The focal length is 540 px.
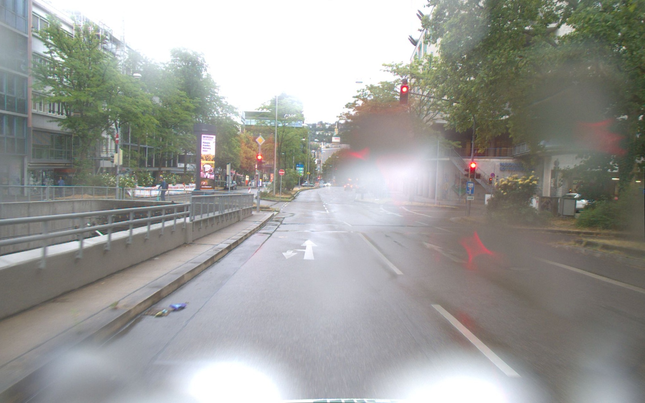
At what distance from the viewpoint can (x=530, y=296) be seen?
27.5 feet

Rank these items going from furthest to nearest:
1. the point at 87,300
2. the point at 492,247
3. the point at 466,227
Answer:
the point at 466,227, the point at 492,247, the point at 87,300

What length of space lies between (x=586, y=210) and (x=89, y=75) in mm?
38104

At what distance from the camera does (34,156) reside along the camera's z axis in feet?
154

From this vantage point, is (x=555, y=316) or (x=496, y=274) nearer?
(x=555, y=316)

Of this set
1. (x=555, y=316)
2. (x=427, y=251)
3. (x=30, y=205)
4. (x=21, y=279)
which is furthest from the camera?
(x=30, y=205)

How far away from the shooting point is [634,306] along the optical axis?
312 inches

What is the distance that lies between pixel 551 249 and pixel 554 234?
5.34 meters

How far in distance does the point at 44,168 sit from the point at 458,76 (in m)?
39.3

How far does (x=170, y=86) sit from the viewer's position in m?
59.6

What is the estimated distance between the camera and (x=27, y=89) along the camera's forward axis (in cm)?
4460

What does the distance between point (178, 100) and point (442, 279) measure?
65.3 m

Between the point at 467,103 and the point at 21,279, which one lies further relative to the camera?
the point at 467,103

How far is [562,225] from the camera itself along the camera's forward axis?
78.9 ft

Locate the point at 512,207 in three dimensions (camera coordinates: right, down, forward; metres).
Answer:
(8.38, 0.40, 24.60)

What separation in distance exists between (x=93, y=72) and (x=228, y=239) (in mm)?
34444

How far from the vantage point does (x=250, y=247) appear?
14.6m

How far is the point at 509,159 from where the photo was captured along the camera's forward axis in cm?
5696

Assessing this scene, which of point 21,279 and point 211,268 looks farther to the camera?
point 211,268

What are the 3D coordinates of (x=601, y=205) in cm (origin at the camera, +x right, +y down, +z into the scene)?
(1137, 30, 2255)

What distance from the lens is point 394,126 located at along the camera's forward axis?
57.0 m

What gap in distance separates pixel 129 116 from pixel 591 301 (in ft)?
145

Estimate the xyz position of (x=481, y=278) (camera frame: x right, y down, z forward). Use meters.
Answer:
(2.89, 1.44, 10.23)
